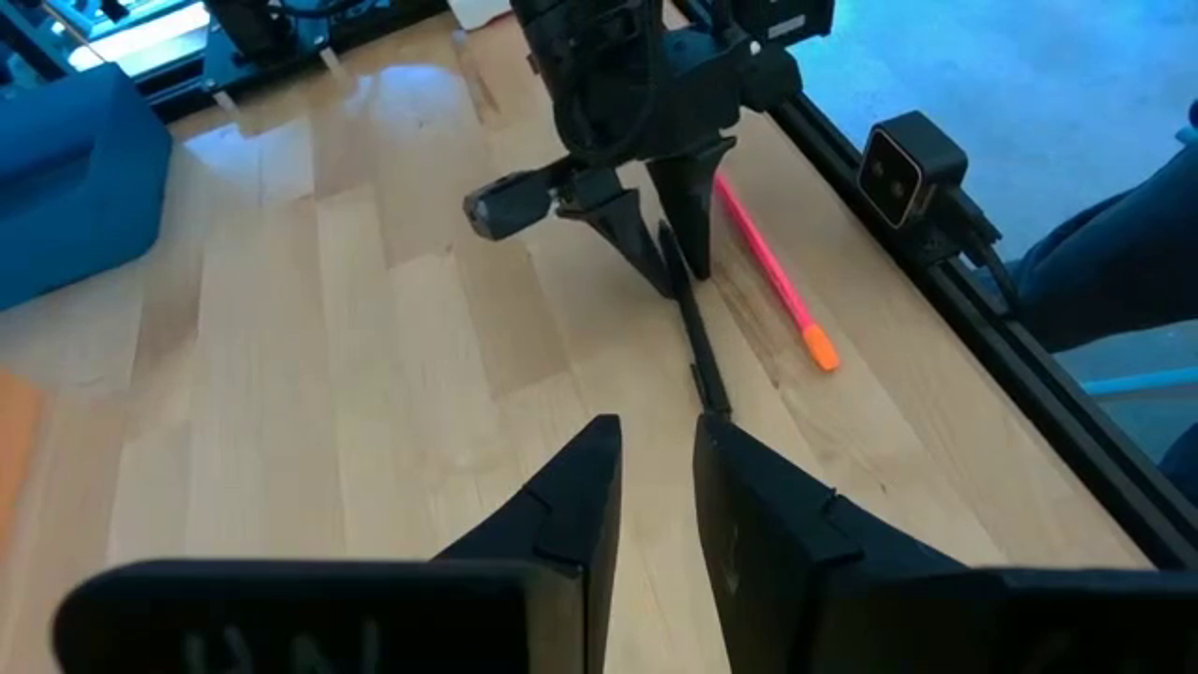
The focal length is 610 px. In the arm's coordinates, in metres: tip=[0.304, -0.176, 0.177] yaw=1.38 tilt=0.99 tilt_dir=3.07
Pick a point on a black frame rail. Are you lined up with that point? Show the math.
Black frame rail: at (1150, 508)
Spot straight below the gripper: (708, 639)
Gap right in the image ≈ 0.186 m
Gap up in the image ≈ 0.042 m
Image right, in the arm's axes = (cos(yaw), sin(yaw)) = (cos(1.38), sin(1.38)) = (0.190, 0.982)
Image up, in the arm's axes = (-sin(yaw), cos(yaw)) = (-0.982, 0.190)
Move = gap right × image right + gap up × image up = 0.186 × (0.190, 0.982) + 0.042 × (-0.982, 0.190) = (-0.006, 0.191) m
Goal = tip + move = (0.304, -0.176) + (-0.006, 0.191) = (0.298, 0.015) m
Length of the move = √((-0.006)² + 0.191²) = 0.191 m
Lined up (within 0.02 m)? 0.191 ≥ 0.02, so no
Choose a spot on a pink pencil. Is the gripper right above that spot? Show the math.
Pink pencil: at (820, 349)
Spot straight below the gripper: (708, 639)
Gap right in the image ≈ 0.070 m
Gap up in the image ≈ 0.132 m
Image right, in the arm's axes = (cos(yaw), sin(yaw)) = (cos(1.38), sin(1.38)) = (0.190, 0.982)
Image up, in the arm's axes = (-sin(yaw), cos(yaw)) = (-0.982, 0.190)
Move = gap right × image right + gap up × image up = 0.070 × (0.190, 0.982) + 0.132 × (-0.982, 0.190) = (-0.116, 0.094) m
Goal = tip + move = (0.304, -0.176) + (-0.116, 0.094) = (0.188, -0.082) m
Length of the move = √((-0.116)² + 0.094²) = 0.149 m
Lined up (within 0.02 m)? 0.149 ≥ 0.02, so no
